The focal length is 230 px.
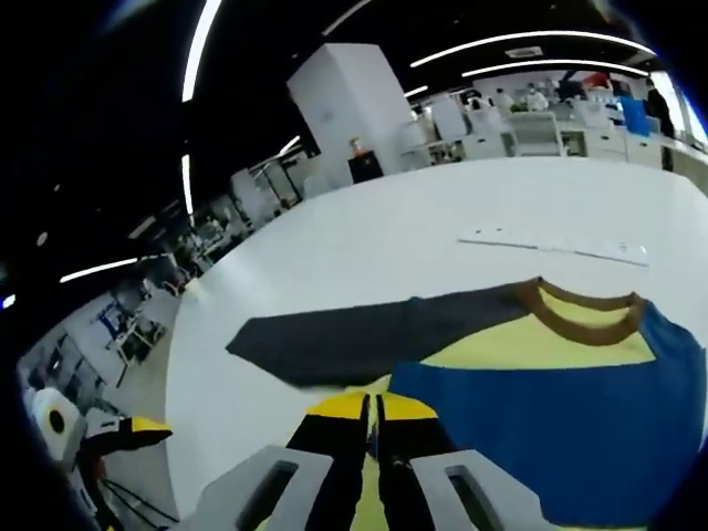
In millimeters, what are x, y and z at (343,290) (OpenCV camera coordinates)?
(-36, 8, 356)

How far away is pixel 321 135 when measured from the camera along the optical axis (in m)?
2.695

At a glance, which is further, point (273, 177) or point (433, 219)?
point (273, 177)

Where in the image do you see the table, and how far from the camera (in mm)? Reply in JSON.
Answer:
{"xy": [366, 243], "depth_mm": 467}

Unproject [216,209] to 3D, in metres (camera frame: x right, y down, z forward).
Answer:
(-3.452, -1.727, 4.363)

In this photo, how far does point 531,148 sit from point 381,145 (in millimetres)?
1655

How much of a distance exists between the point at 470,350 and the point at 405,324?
0.259 feet

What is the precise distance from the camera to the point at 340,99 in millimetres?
2138

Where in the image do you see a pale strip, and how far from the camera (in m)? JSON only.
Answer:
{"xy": [553, 246], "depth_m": 0.230}

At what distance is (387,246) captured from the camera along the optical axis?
1.377 ft

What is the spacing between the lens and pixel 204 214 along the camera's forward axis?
419.0 centimetres

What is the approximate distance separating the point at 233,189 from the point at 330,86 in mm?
3653

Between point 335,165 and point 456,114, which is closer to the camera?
point 456,114

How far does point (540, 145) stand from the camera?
4.130 feet

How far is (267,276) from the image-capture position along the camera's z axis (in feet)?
1.906

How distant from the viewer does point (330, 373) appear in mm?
223

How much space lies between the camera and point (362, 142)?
7.956 ft

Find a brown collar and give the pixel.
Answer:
(583, 313)

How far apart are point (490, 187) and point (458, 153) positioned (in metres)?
2.107

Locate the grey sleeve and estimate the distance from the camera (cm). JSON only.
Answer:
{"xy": [366, 332], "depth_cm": 25.4}

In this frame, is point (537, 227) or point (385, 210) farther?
point (385, 210)
